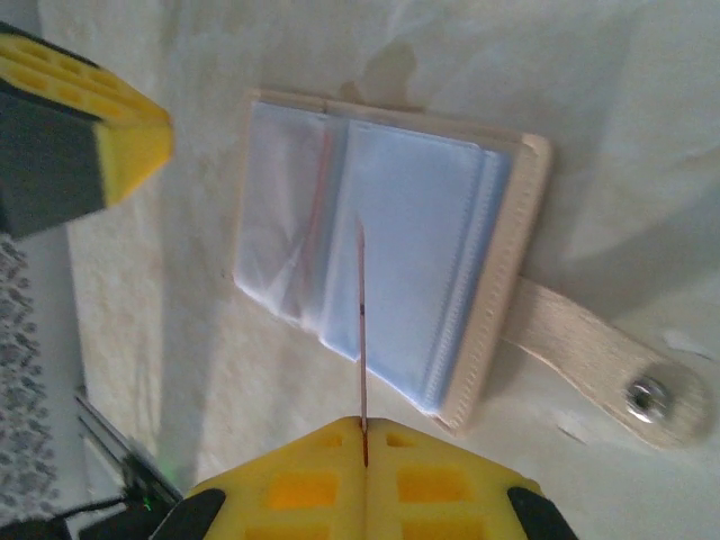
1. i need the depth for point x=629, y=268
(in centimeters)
12 cm
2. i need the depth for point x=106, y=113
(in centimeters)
16 cm
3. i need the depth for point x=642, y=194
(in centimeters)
11 cm
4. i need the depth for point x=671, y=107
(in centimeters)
11 cm
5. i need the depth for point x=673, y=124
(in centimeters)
11 cm
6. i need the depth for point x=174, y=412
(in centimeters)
36 cm
